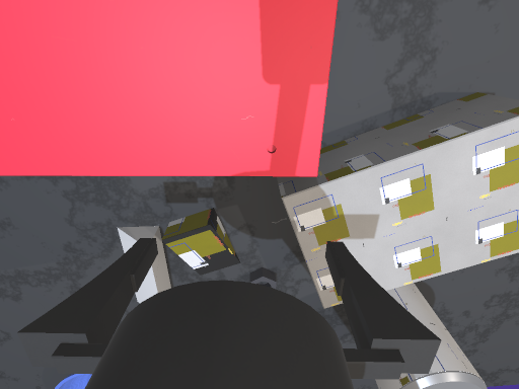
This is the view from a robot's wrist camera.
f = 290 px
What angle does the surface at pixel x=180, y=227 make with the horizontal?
Approx. 90 degrees
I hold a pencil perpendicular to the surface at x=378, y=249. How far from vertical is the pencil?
Approx. 0 degrees
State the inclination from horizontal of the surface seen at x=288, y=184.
Approx. 90 degrees
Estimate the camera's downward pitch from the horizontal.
Approx. 63 degrees
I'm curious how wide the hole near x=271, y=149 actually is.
Approx. 0.2 in
